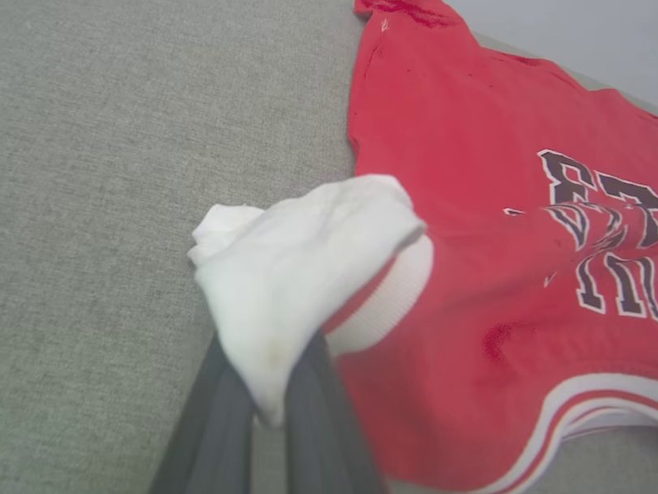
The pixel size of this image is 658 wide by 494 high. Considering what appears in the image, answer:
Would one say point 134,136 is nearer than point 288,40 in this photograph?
Yes

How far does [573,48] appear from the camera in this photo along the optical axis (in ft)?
2.093

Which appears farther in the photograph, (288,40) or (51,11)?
(288,40)

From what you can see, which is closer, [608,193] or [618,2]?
[608,193]

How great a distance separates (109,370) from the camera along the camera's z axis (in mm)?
137

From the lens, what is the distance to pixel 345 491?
0.055m

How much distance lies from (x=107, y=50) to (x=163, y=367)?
18.5cm

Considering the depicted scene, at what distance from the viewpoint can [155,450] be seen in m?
0.131

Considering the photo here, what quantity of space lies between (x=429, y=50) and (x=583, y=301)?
0.215 metres

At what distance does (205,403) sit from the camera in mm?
63

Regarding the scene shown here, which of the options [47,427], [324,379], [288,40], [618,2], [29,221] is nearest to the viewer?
[324,379]

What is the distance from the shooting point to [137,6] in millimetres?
245

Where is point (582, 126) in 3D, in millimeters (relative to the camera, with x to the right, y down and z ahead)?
(205, -98, 338)

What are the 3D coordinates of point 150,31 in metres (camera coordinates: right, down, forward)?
(-0.112, -0.136, 0.234)

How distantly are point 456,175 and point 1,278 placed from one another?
0.233 metres

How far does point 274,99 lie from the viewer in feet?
0.762

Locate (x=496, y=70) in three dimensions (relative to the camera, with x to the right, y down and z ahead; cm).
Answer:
(13.9, -14.7, 34.2)

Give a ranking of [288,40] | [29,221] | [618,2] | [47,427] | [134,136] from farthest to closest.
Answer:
[618,2] > [288,40] > [134,136] > [29,221] > [47,427]

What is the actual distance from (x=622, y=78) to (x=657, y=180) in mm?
471

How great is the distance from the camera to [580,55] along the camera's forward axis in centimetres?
64.6

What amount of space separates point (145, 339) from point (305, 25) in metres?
0.262

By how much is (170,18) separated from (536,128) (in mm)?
272

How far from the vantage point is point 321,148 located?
0.222 meters
